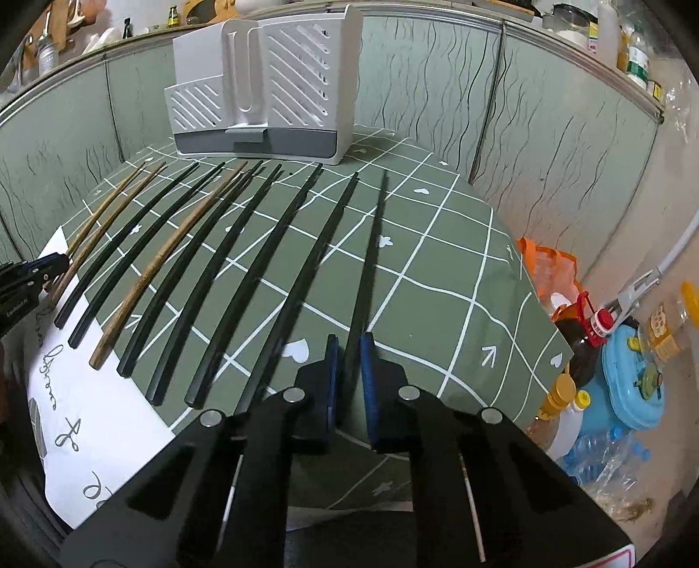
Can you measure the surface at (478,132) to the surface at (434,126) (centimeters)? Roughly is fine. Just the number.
11
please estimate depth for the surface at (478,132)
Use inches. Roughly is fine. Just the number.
20
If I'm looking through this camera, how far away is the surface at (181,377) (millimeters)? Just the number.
108
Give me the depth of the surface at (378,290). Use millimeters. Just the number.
154
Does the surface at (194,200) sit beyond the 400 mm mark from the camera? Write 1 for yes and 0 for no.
0
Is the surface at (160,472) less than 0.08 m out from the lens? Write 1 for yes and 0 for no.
1
